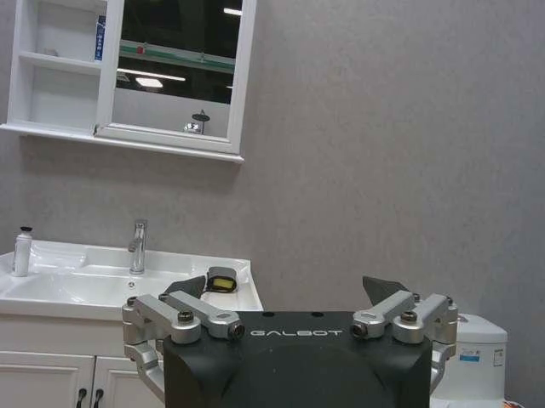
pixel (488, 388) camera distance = 129 cm.
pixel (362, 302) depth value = 138 cm.
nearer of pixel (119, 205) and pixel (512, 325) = Pixel (119, 205).
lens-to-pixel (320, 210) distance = 133 cm.
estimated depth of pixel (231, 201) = 129 cm.
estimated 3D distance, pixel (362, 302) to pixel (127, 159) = 109 cm.
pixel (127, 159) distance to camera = 123 cm.
